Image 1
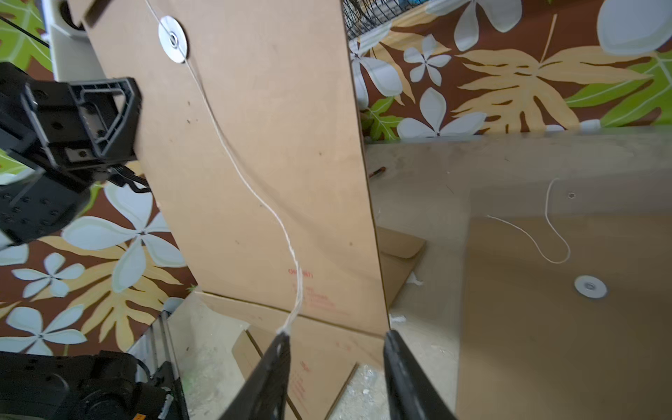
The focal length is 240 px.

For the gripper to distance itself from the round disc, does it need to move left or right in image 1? Left.
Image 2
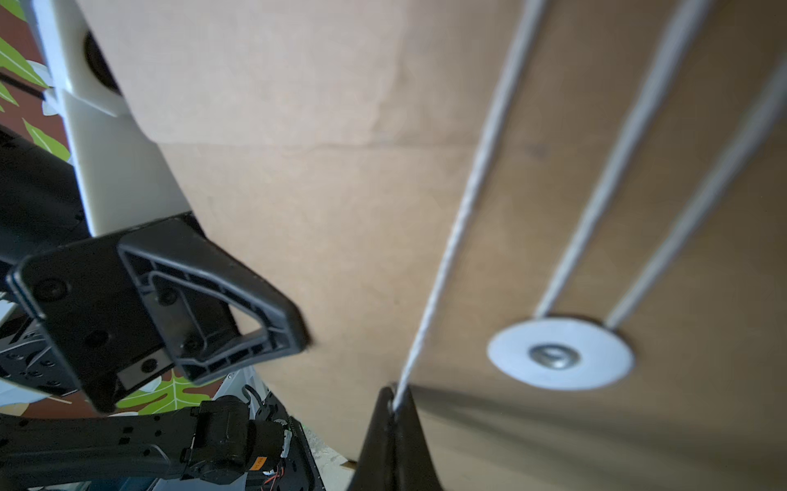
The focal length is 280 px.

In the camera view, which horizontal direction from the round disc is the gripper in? Left.
